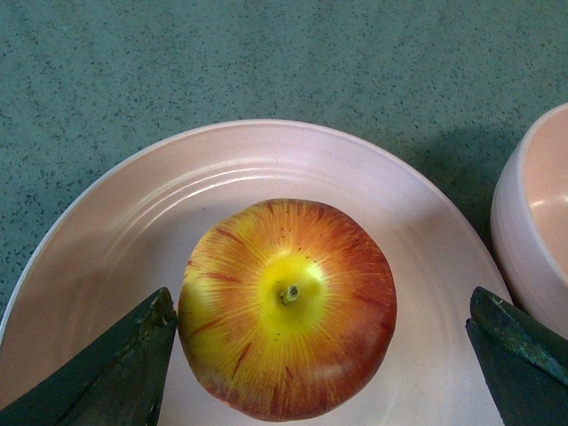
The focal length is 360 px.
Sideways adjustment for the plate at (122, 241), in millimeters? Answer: left: 81
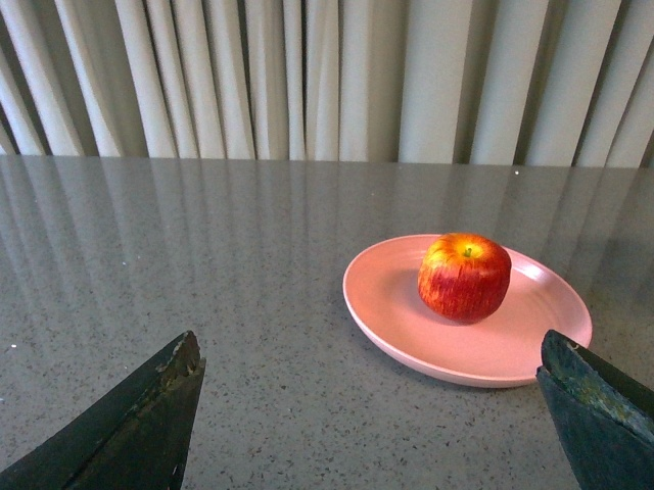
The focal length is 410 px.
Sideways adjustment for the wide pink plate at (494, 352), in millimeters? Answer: right: 119
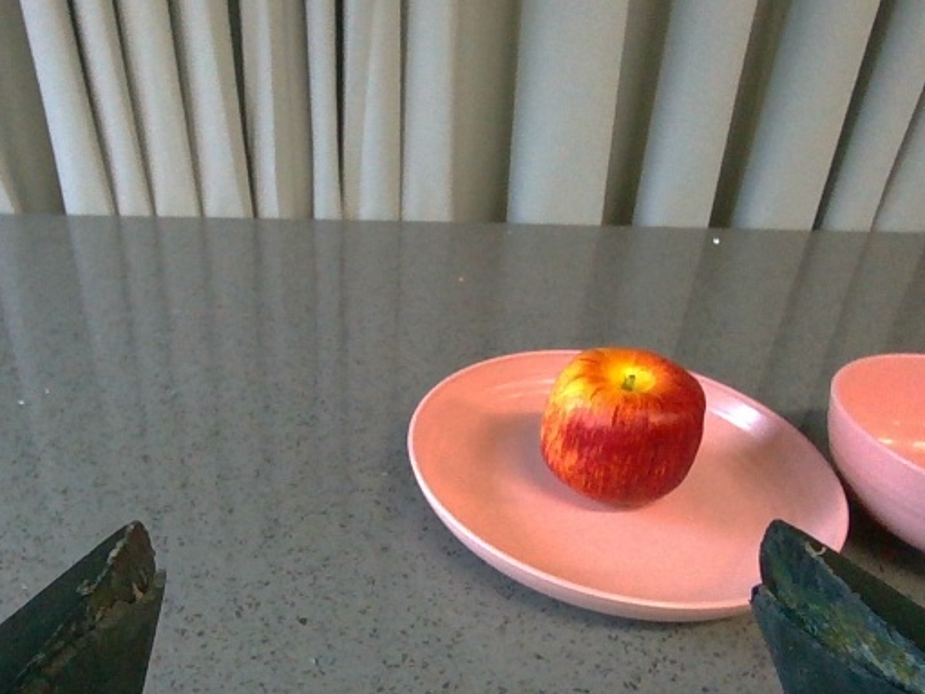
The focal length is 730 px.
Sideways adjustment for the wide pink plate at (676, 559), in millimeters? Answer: right: 119
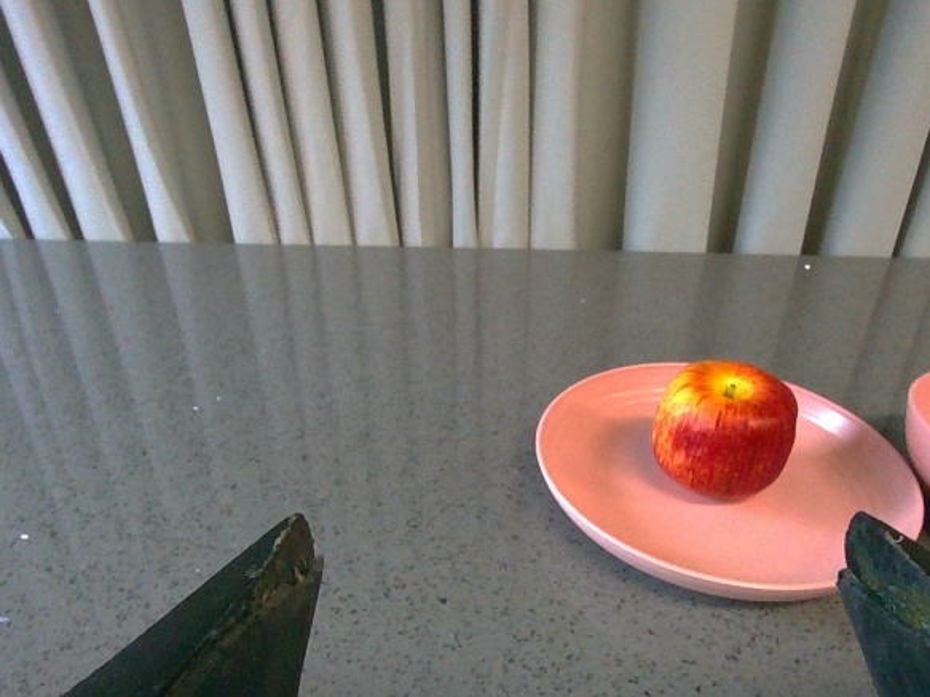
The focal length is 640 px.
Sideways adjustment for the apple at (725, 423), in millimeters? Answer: right: 94
